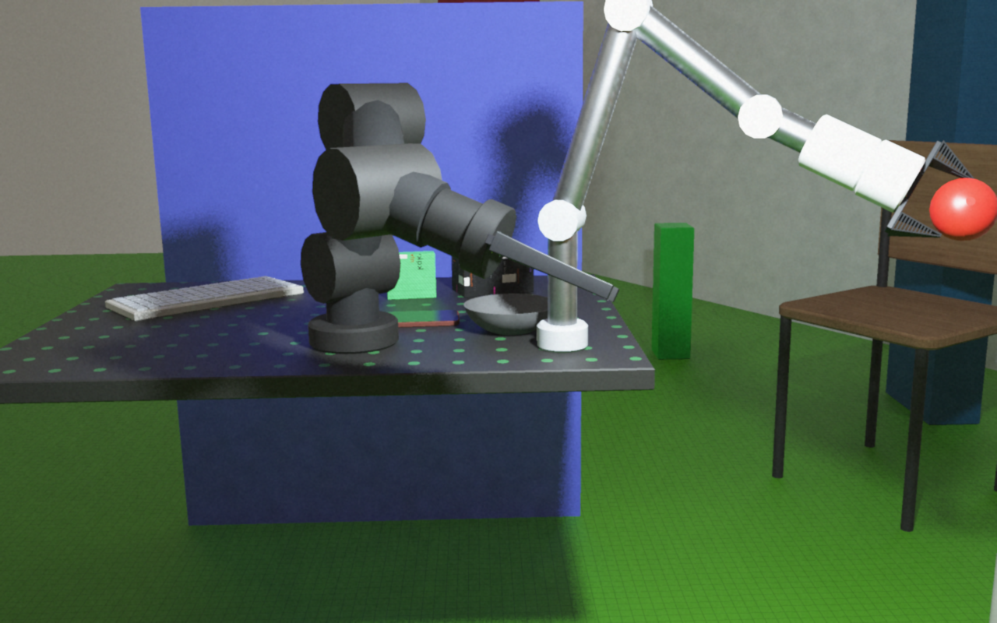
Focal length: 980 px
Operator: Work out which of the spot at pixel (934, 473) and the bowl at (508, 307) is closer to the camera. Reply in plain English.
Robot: The bowl at (508, 307) sits closer.
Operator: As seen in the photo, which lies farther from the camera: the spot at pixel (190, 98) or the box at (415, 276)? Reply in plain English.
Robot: The more distant is the spot at pixel (190, 98).
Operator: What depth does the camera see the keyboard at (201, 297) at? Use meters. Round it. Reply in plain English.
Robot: About 1.6 m.
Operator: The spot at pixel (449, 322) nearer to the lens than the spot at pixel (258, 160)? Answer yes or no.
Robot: yes
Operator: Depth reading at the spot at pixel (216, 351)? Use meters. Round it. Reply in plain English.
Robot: The spot at pixel (216, 351) sits about 1.4 m away.
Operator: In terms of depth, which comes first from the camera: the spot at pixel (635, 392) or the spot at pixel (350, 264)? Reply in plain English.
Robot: The spot at pixel (350, 264) is closer to the camera.
